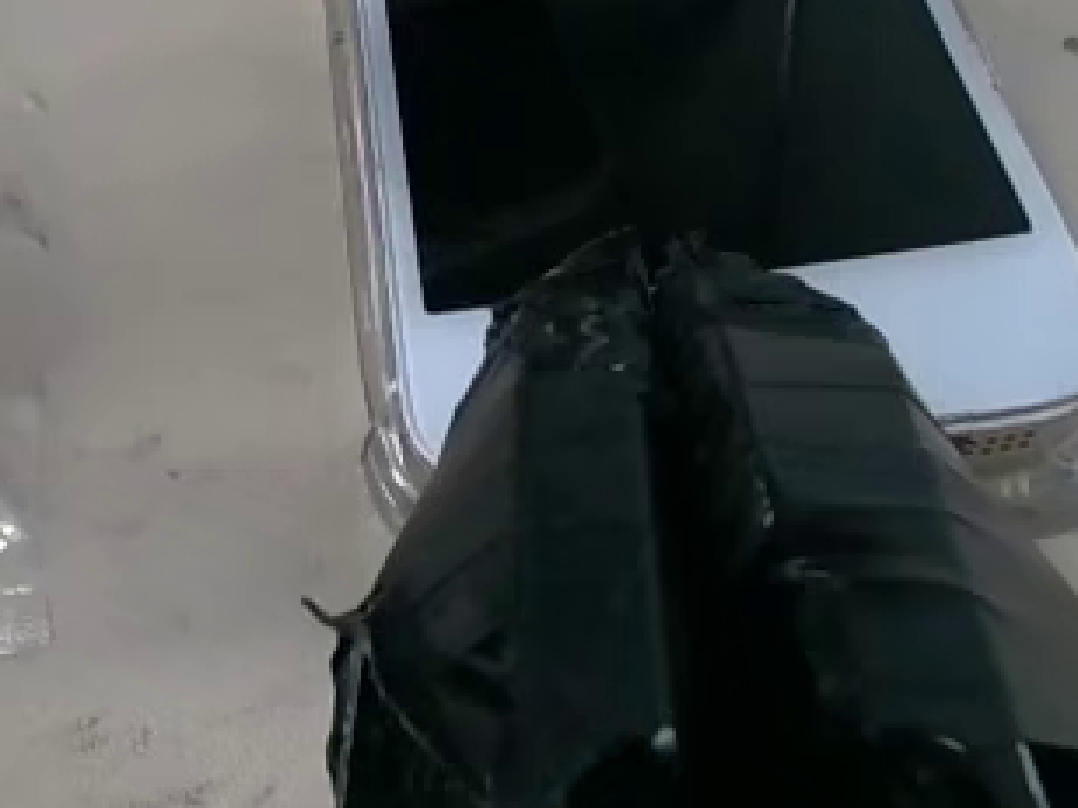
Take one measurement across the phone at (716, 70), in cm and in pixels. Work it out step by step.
Actual size ≈ 6.3 cm
Edges: (338, 103), (979, 48)
Size in the image = √((979 − 338)² + (103 − 48)²) = 643 px
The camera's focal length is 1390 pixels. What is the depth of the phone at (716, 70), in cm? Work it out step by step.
Distance from the camera = focal length × actual size ÷ size in the image = 1390 × 6.3 ÷ 643 = 13.6 cm
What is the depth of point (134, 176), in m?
0.132
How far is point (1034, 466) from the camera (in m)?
0.110
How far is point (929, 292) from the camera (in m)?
0.117
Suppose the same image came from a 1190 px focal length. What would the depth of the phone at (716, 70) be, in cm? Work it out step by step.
Distance from the camera = focal length × actual size ÷ size in the image = 1190 × 6.3 ÷ 643 = 11.7 cm
